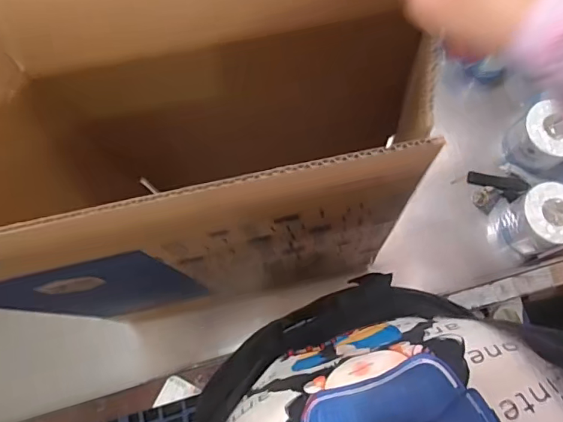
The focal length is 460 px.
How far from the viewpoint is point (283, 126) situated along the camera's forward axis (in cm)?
66.1

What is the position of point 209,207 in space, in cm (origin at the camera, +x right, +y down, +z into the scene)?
(-5.4, -0.6, 37.4)

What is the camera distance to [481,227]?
2.664 feet

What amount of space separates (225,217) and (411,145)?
0.155 meters

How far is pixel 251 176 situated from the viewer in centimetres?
37.5

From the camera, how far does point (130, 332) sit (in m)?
0.851

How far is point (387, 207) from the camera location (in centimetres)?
41.4

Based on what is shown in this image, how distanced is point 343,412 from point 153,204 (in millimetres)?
210

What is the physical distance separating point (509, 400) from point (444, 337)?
51 mm

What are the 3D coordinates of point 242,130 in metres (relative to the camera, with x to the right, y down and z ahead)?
(-0.053, -0.122, 0.674)

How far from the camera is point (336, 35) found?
58.2cm

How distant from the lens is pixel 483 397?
0.232 meters

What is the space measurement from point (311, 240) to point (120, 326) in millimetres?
503

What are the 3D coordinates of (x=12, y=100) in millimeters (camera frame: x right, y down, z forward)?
(-244, -106, 445)

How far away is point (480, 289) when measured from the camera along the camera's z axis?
0.626m

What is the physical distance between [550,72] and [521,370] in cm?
16.8

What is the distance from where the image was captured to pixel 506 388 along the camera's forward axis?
0.229 meters

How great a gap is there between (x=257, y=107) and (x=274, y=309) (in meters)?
0.425
